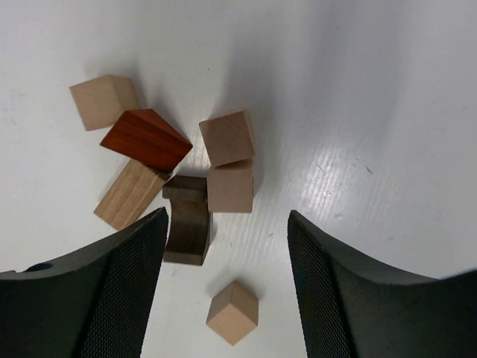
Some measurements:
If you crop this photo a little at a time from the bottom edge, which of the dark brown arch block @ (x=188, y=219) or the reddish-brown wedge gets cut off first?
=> The dark brown arch block
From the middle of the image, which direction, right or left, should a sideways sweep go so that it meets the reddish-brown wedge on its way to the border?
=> Left
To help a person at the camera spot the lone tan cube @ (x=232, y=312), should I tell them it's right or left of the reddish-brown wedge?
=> Right
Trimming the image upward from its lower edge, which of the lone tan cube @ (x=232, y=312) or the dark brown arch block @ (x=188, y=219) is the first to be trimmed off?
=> The lone tan cube
